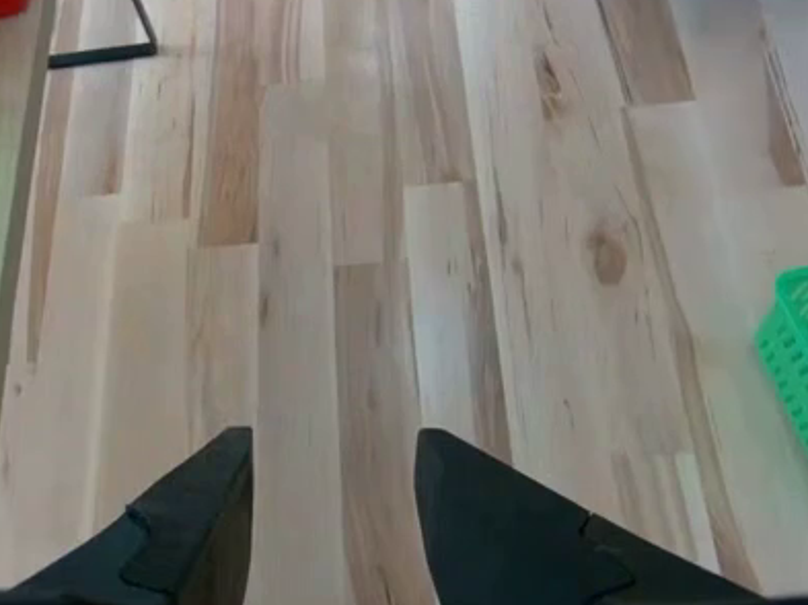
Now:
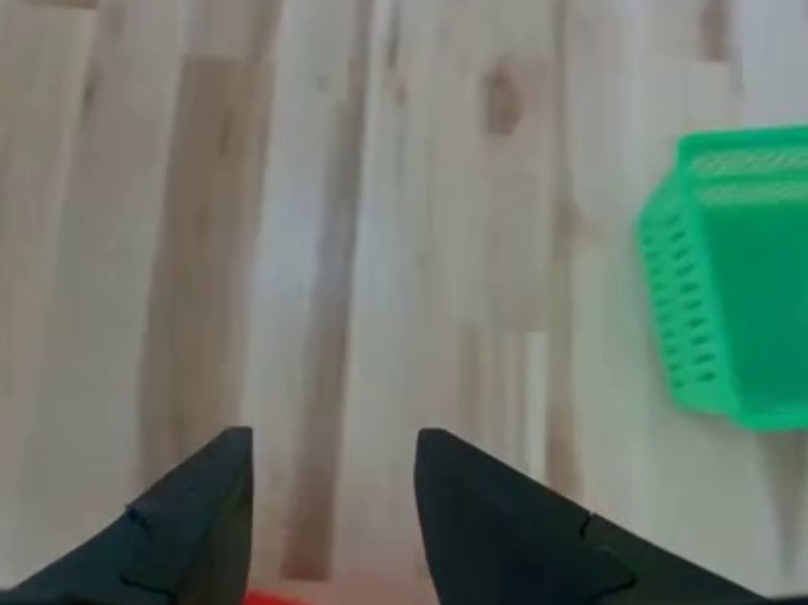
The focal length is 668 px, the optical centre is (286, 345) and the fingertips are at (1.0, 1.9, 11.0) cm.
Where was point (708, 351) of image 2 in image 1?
out of view
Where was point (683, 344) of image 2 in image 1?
out of view
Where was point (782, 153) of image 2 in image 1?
out of view
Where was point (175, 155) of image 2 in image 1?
[341, 348]
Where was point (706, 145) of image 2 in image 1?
[803, 277]
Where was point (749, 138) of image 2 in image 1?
out of view
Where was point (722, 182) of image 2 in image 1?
out of view
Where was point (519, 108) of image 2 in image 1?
[621, 260]
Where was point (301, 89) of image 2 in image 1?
[433, 276]
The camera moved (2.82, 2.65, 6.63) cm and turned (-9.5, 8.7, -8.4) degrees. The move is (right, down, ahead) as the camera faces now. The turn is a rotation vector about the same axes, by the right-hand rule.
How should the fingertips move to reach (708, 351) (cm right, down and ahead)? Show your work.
In image 1: out of view, so can't triangulate
Depth: about 25.2 cm
Right of the camera: about 16.1 cm
Down from the camera: about 0.2 cm
From the fingertips = (right, down, depth) - fingertips = (16.1, 0.2, 25.2) - (1.0, 1.9, 11.0) = (15.1, -1.7, 14.2) cm
Between the fingers? no
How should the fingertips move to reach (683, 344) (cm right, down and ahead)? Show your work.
In image 1: out of view, so can't triangulate
Depth: about 26.9 cm
Right of the camera: about 16.2 cm
Down from the camera: about 0.0 cm
From the fingertips = (right, down, depth) - fingertips = (16.2, 0.0, 26.9) - (1.0, 1.9, 11.0) = (15.2, -1.9, 15.9) cm
Between the fingers? no
